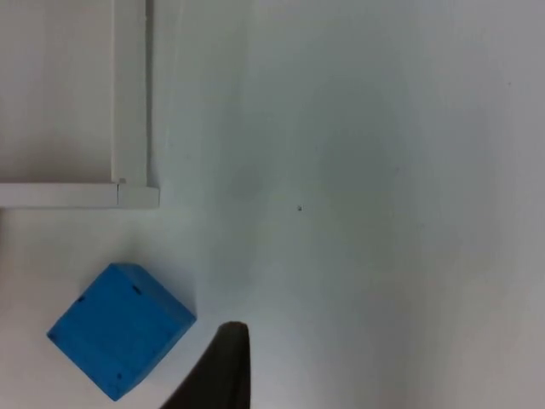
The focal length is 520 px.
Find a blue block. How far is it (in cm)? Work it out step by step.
Location: (120, 328)
Opposite edges: (82, 369), (160, 285)
Span in the image = sqrt((160 - 82)^2 + (369 - 285)^2) = 115 px
Actual span: about 6.1 cm
Distance = focal length * actual span / span in the image = 520 * 6.1 / 115 = 27.6 cm
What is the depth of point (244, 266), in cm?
31.1
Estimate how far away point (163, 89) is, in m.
0.328
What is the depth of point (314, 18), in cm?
32.9
